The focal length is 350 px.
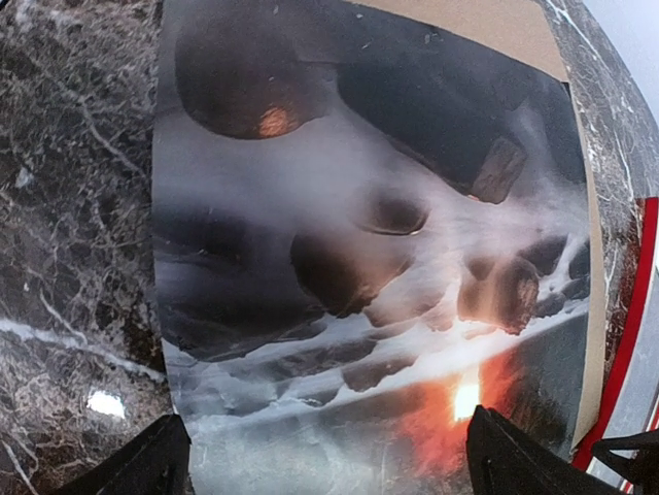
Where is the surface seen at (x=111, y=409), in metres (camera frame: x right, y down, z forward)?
(-0.084, 0.064, 0.114)

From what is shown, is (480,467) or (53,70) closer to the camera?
(480,467)

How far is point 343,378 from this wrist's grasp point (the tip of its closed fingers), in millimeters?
56

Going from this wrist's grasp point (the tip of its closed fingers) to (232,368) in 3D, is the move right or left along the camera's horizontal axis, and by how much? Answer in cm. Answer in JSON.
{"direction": "left", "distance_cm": 3.7}

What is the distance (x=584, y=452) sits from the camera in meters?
0.25

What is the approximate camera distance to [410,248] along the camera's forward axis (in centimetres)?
16.1

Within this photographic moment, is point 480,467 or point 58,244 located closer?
point 480,467

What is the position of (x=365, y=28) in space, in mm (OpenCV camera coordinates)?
(22, -111, 153)

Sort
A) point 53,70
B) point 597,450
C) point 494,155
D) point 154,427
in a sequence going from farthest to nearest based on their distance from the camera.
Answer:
1. point 597,450
2. point 494,155
3. point 53,70
4. point 154,427

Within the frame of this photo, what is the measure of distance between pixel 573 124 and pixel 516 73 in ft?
0.26

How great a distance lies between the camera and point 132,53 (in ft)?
0.38

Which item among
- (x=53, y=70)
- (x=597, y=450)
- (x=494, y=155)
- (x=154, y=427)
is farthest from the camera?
(x=597, y=450)

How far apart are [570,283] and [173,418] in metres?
0.26

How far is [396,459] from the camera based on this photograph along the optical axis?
0.16 m

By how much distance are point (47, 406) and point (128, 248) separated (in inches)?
3.02

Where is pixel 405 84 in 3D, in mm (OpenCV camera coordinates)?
(42, -83, 161)

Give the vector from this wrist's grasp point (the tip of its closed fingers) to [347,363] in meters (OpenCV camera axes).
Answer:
(0.009, -0.004, 0.056)

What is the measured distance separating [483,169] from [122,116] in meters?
0.18

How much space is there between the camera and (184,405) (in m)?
0.12

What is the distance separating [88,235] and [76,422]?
3.02 inches

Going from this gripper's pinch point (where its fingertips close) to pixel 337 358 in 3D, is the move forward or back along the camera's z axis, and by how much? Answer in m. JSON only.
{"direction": "forward", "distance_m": 0.054}

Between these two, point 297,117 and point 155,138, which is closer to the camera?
point 155,138

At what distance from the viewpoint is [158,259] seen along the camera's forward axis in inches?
4.75

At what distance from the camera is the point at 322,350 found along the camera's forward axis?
14.4 cm

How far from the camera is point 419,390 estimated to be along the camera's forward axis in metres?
0.16

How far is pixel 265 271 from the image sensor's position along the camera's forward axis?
5.30 inches

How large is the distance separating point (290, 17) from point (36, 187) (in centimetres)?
13.2
